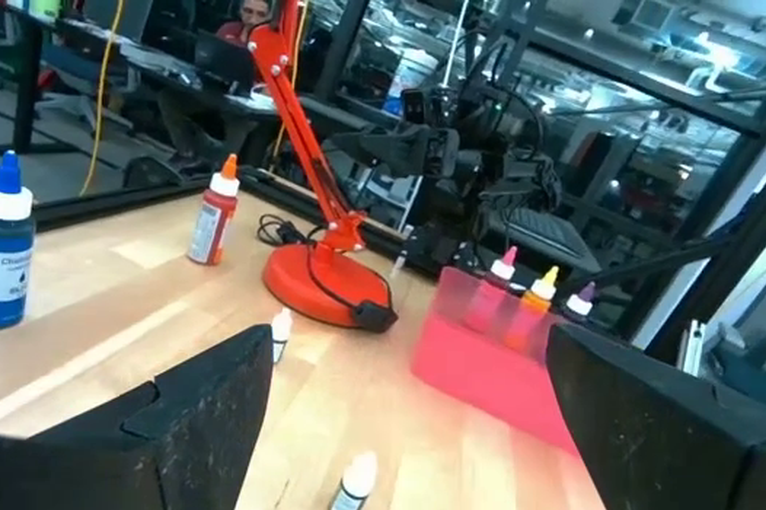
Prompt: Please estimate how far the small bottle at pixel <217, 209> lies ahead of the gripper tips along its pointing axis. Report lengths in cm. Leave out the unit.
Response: 37.6

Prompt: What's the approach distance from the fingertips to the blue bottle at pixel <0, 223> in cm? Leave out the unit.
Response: 18.4

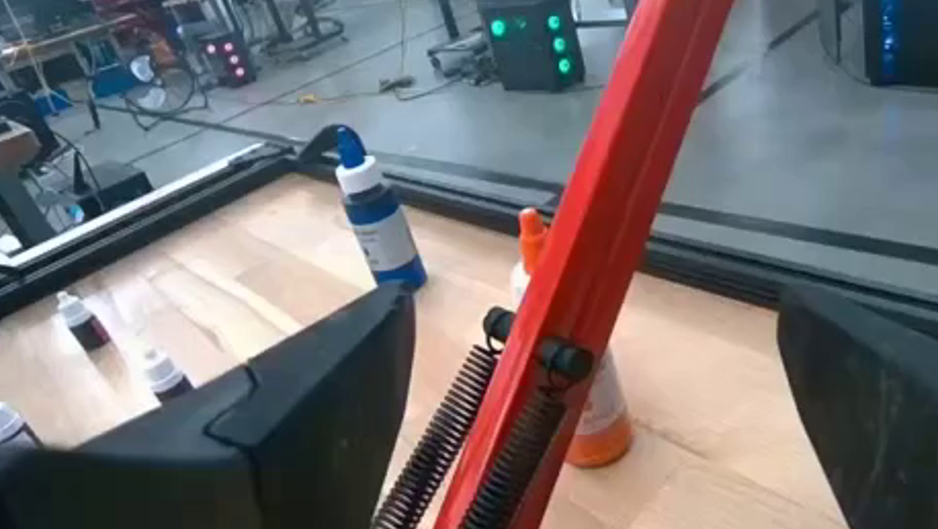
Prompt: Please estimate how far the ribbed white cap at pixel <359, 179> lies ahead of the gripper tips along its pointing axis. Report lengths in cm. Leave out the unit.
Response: 30.7

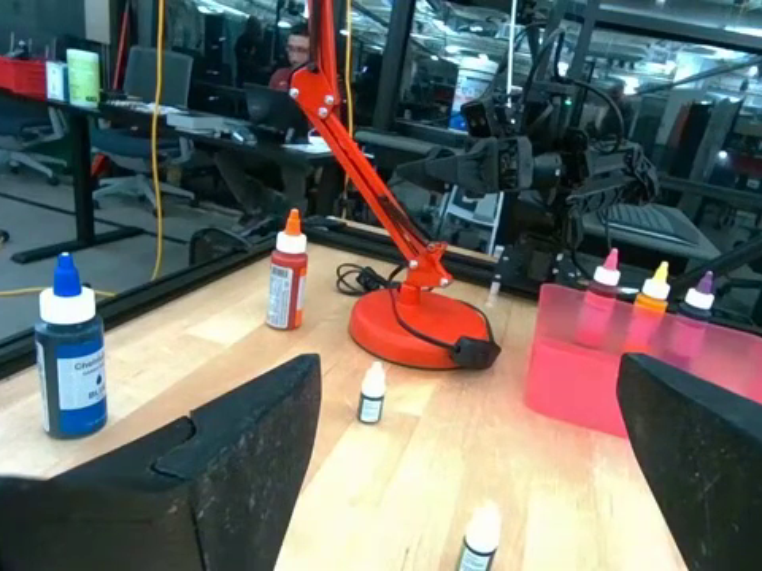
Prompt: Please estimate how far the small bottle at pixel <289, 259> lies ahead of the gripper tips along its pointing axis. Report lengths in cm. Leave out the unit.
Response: 37.4

